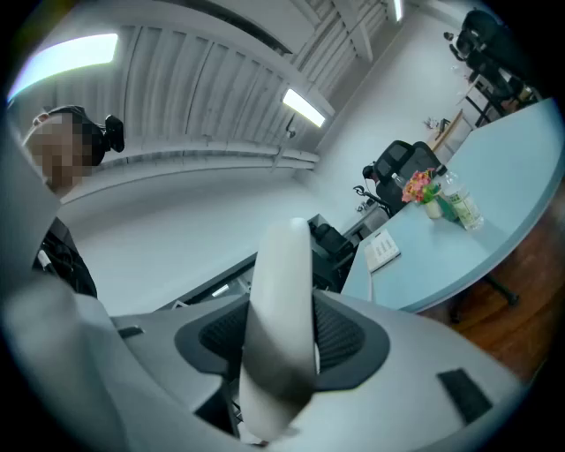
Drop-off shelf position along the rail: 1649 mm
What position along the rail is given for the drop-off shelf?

The drop-off shelf is at 1649 mm along the rail.

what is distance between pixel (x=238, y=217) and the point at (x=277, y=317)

1.86 metres

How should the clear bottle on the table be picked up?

Grip it gently around its sides and keep it upright.

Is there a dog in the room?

No, there isn't.

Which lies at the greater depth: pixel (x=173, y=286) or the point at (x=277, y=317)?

Pixel (x=173, y=286)

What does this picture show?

It is a tilted fisheye view of an office-like room with a pale table holding flowers, a bottle and a white flat item, with black chairs around and a person with a blurred face at the left.

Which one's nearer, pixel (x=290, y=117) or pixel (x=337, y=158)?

Pixel (x=290, y=117)

